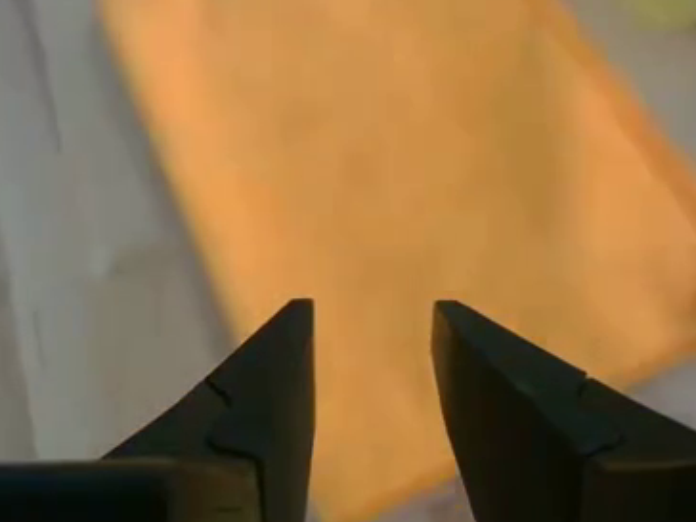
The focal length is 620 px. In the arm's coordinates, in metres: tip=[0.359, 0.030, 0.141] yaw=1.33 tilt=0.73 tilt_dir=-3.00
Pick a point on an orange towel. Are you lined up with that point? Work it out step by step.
Orange towel: pixel (415, 153)
Going straight down, the gripper lands at: (475, 378)
Offset right in the image ~ -0.019 m
Offset up in the image ~ 0.096 m
Image right, in the arm's axes = (cos(yaw), sin(yaw)) = (cos(1.33), sin(1.33)) = (0.238, 0.971)
Image up, in the arm's axes = (-sin(yaw), cos(yaw)) = (-0.971, 0.238)
Move = offset right * image right + offset up * image up = -0.019 * (0.238, 0.971) + 0.096 * (-0.971, 0.238) = (-0.098, 0.004) m
Goal = tip + move = (0.359, 0.030) + (-0.098, 0.004) = (0.261, 0.034) m
Length of the move = sqrt((-0.098)**2 + 0.004**2) = 0.098 m
Lined up (within 0.02 m)? 0.098 >= 0.02, so no
